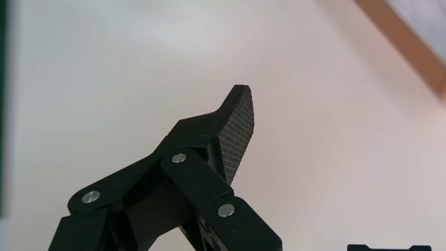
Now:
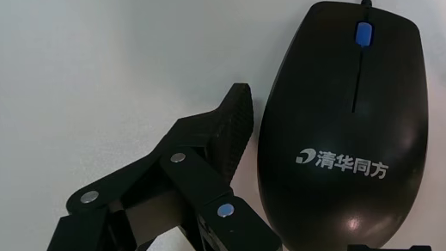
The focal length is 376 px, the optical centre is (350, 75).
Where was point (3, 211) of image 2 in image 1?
out of view
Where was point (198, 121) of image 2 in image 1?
on the gripper
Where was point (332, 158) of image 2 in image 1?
out of view
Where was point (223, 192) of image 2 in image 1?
on the gripper
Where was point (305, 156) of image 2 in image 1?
out of view
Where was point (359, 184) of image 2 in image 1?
out of view
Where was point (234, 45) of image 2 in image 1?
out of view
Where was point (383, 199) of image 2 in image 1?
out of view
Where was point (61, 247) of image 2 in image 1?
on the gripper
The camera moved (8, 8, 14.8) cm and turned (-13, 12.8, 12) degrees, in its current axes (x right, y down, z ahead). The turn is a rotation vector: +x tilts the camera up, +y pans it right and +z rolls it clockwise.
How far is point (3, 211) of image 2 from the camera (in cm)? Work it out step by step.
Same point in image 1: out of view, so can't triangulate
Depth ≈ 13.5 cm
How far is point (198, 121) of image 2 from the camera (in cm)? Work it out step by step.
Same point in image 1: it moves with the camera, so can't triangulate
Depth ≈ 11.6 cm
